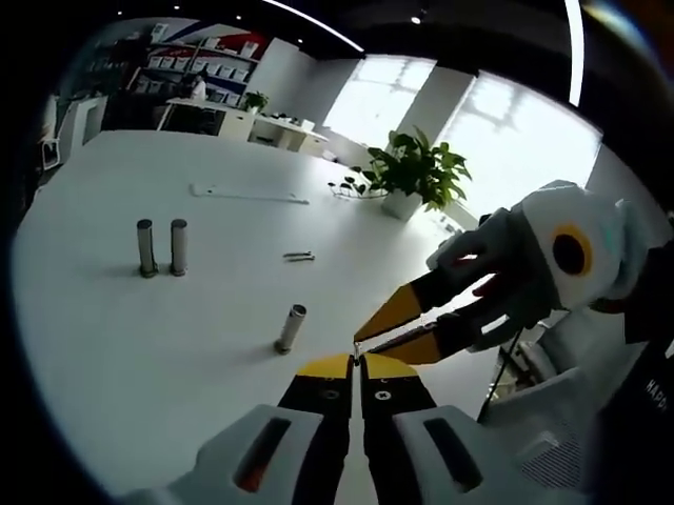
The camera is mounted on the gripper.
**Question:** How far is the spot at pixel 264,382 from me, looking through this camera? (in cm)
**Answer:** 17.0

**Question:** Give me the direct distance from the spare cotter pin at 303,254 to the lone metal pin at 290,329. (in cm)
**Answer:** 19.1

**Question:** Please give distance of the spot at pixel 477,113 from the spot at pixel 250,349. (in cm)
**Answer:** 311.5

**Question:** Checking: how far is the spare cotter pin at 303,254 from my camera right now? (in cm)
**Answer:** 36.5

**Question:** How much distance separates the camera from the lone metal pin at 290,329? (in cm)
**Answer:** 19.0

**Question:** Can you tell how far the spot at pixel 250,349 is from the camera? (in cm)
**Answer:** 19.0

